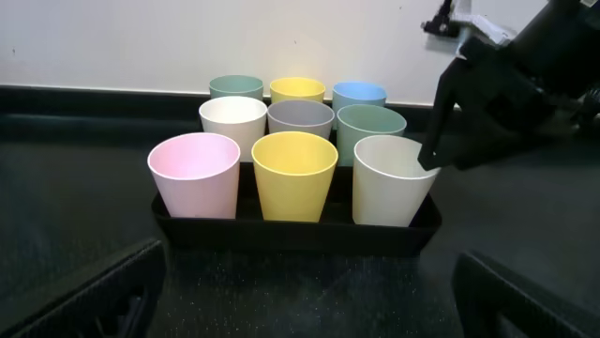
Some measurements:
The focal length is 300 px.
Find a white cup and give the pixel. (389, 183)
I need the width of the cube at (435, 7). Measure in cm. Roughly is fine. no cube visible
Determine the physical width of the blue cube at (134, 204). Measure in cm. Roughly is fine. blue cube not found
